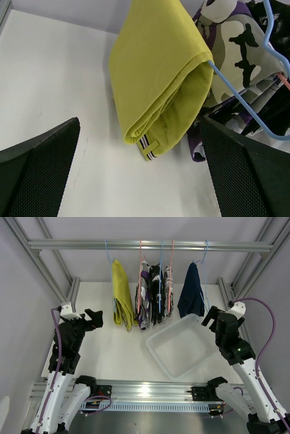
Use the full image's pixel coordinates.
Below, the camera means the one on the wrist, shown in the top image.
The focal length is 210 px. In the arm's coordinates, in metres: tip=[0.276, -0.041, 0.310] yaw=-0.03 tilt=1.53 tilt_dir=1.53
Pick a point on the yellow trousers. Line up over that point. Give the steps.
Yellow trousers: at (160, 74)
Going straight down, the gripper lands at: (90, 201)
Error right in the picture ≈ 0.055 m
Error up in the picture ≈ 0.127 m
Picture right, in the arm's axes = (cos(yaw), sin(yaw)) = (cos(-0.03), sin(-0.03)) = (1.000, -0.030)
Picture up, in the arm's axes = (-sin(yaw), cos(yaw)) = (0.030, 1.000)
Move = error right × picture right + error up × picture up = 0.055 × (1.000, -0.030) + 0.127 × (0.030, 1.000) = (0.059, 0.125) m
Target = tip + move = (0.276, -0.041) + (0.059, 0.125) = (0.335, 0.084) m
Length of the move = √(0.059² + 0.125²) = 0.138 m
Lined up already (within 0.02 m)? 0.138 ≥ 0.02, so no
